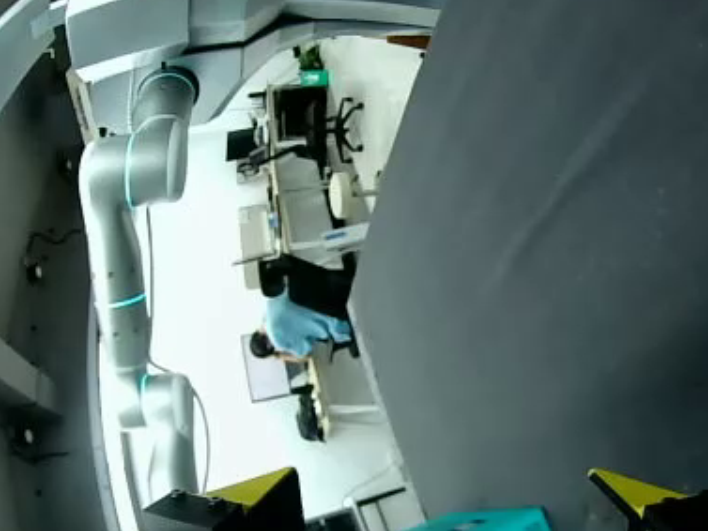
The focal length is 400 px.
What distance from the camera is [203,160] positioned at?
4624 mm

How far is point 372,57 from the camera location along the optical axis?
307.0 centimetres

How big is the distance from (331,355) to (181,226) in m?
2.390

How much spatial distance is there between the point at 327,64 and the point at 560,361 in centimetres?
510.9

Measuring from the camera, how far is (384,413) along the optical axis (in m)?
1.041

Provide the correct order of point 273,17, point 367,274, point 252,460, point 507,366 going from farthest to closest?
1. point 252,460
2. point 367,274
3. point 273,17
4. point 507,366

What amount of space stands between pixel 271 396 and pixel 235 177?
2.660 m

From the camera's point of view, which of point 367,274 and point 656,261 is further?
point 367,274

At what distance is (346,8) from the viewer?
743 millimetres

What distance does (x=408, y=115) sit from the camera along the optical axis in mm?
657

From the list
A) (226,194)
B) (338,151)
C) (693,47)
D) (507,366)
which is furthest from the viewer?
(226,194)

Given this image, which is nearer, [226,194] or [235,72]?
[235,72]

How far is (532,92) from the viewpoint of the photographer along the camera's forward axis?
1.166 ft

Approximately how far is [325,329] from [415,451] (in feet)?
5.836

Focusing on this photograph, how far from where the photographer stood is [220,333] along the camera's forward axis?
3474 mm

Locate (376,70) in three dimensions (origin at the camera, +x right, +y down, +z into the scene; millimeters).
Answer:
(107, -1628, 3029)

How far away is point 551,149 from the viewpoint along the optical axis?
34.3 centimetres

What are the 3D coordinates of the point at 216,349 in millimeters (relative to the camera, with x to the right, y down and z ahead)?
(-1259, 705, 3384)

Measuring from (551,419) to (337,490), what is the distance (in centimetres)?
295.0

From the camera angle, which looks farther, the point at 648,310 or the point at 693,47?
the point at 648,310

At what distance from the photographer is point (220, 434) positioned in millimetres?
2976

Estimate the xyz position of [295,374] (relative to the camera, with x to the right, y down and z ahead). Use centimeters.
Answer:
(-50.7, 88.6, 321.9)

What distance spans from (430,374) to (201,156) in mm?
4767
